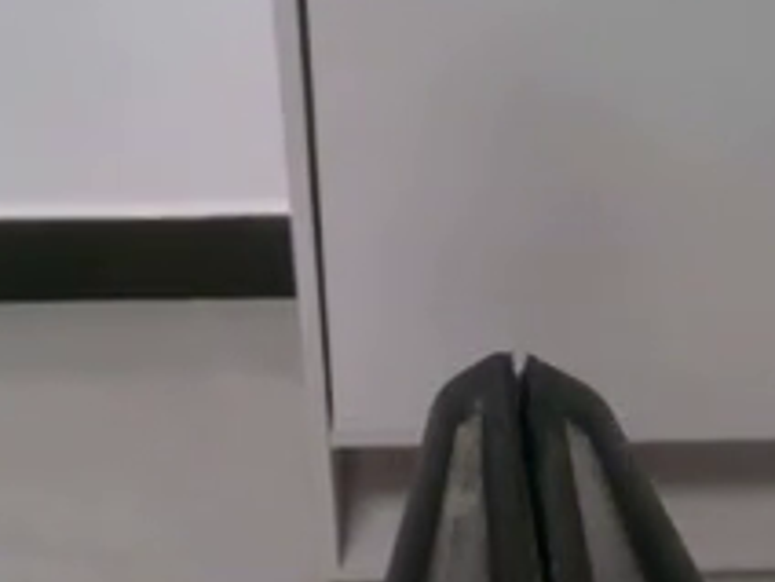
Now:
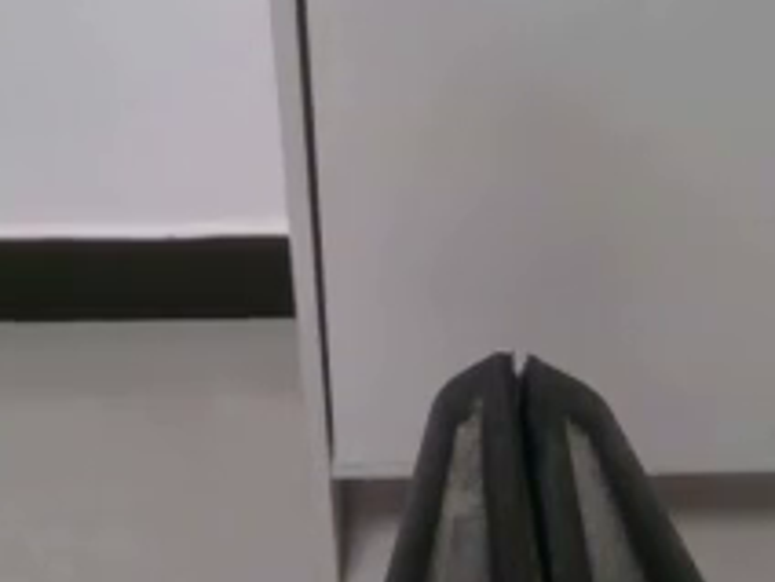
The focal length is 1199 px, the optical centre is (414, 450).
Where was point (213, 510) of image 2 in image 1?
[214, 486]
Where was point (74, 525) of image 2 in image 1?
[78, 501]
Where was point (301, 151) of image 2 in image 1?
[299, 125]
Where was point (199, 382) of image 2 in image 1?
[199, 361]
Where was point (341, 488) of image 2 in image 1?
[341, 458]
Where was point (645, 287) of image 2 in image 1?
[635, 258]
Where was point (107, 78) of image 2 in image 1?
[108, 61]
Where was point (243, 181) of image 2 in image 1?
[242, 163]
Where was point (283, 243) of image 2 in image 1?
[284, 222]
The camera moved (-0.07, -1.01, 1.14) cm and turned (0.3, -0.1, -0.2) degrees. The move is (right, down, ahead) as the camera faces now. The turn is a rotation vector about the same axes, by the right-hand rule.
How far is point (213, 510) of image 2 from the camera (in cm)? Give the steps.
In image 1: (214, 486)
Lens distortion: small
With the camera's turn undone = (214, 486) rotated by (-0.3, 0.1, 0.2) degrees = (216, 492)
Parallax in y = 492 - 510 = -18 px
Pixels from centre = 492 - 450 = 42 px
Depth = (focal length * move down - pixels from centre * move ahead) / parallax = (1199 * (-1.01) - 42 * 1.14) / (-18) = (-1210.99 - 47.88) / (-18) = -1258.87 / (-18) = 69.9 cm
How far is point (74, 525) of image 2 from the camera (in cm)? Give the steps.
In image 1: (78, 501)
Lens distortion: small
With the camera's turn undone = (78, 501) rotated by (-0.3, 0.1, 0.2) degrees = (80, 506)
Parallax in y = 506 - 525 = -19 px
Pixels from centre = 506 - 450 = 56 px
Depth = (focal length * move down - pixels from centre * move ahead) / parallax = (1199 * (-1.01) - 56 * 1.14) / (-19) = (-1210.99 - 63.84) / (-19) = -1274.83 / (-19) = 67.1 cm
